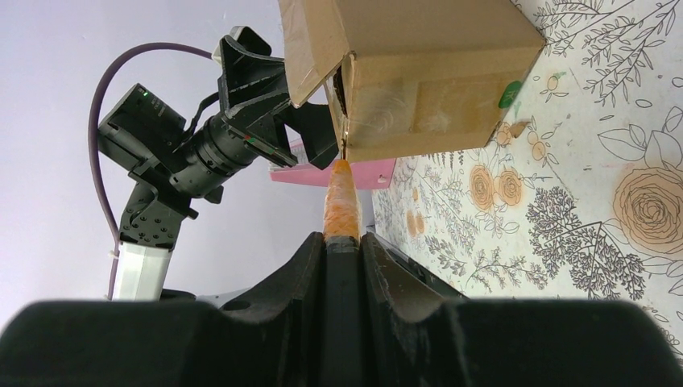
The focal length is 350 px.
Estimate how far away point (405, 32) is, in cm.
19.6
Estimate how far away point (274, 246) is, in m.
0.852
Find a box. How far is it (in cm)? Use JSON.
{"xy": [420, 64], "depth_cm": 19.7}
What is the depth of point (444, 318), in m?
0.033
